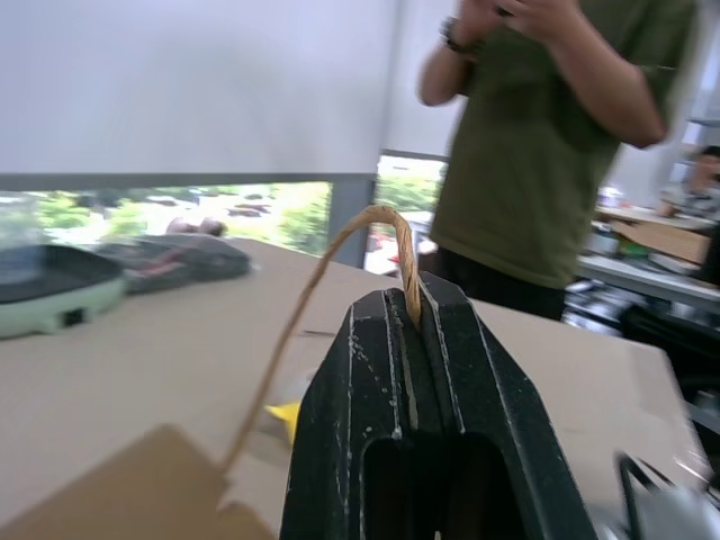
> how far away is the spot at pixel [479, 378] from the camera in this shot
(Unit: cm)
6.2 cm.
> Measured from the camera, is the spot at pixel [509, 131] farther than the spot at pixel [377, 315]? Answer yes or no.
yes
> Q: distance between the spot at pixel [509, 131] and the spot at pixel [479, 378], in cm?
Looks like 91.0 cm.
> For this image, determine the depth of the spot at pixel [538, 399]. (Unit: cm)
Close to 6.2 cm.
> Looking at this photo, what's the depth of the spot at pixel [313, 393], in cm?
About 6.6 cm.
> i need the depth for the spot at pixel [190, 225]
(Unit: cm)
Close to 120.2 cm.
> Looking at this photo, what's the depth of the spot at pixel [385, 370], in cm?
Roughly 6.3 cm.
